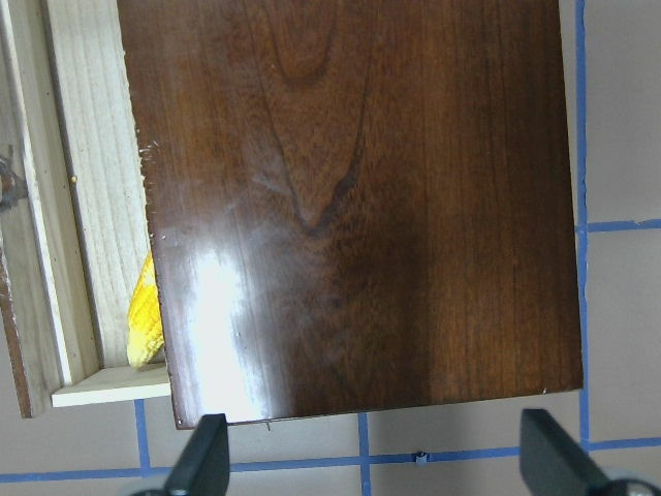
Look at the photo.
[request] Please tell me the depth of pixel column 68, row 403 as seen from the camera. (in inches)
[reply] 13.5 inches
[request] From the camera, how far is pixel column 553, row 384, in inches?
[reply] 11.8 inches
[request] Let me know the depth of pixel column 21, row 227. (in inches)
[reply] 13.0 inches
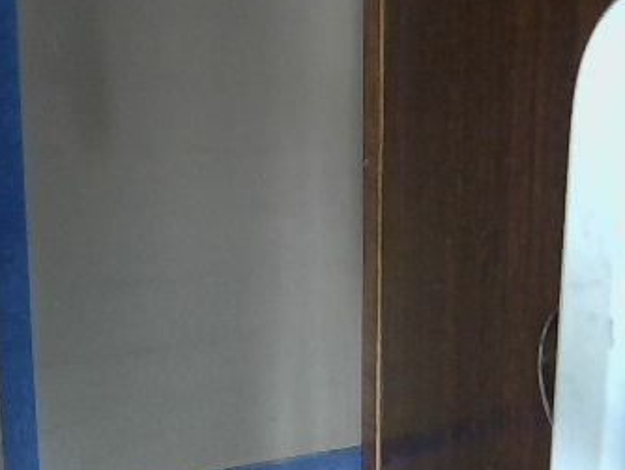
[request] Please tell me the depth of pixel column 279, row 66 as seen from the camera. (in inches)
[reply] 10.3 inches
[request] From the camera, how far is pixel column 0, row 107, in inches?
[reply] 9.2 inches
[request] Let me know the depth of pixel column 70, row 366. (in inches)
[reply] 10.2 inches
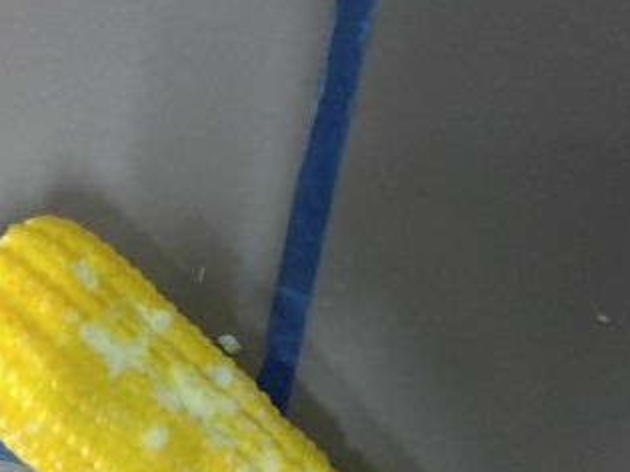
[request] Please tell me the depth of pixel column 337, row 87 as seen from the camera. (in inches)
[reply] 9.5 inches
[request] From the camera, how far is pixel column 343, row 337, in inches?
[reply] 9.8 inches
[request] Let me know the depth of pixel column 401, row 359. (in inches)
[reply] 9.9 inches
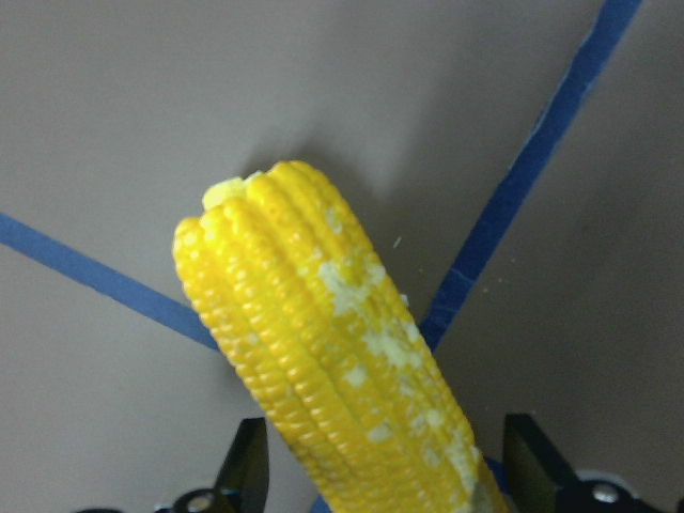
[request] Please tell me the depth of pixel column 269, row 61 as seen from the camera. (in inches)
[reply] 6.2 inches
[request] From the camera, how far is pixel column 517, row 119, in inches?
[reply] 6.2 inches
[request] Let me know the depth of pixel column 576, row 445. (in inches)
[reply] 7.0 inches
